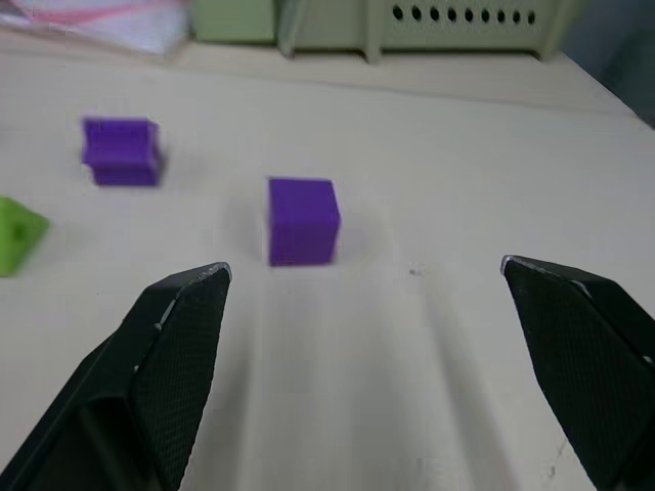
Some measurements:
A straight line from the lime green block at 24,227 to the small purple plastic block at 305,219 would be 11.2 centimetres long.
A gripper closing on the small purple plastic block at 305,219 needs an opening of about 2.8 centimetres.
